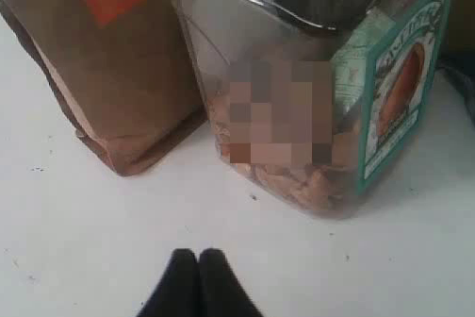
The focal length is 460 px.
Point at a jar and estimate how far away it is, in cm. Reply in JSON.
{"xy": [315, 48], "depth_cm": 16.2}
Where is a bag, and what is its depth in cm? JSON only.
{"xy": [107, 43], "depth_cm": 23.1}
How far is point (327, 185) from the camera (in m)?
0.211
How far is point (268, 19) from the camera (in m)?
0.164
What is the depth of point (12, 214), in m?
0.294
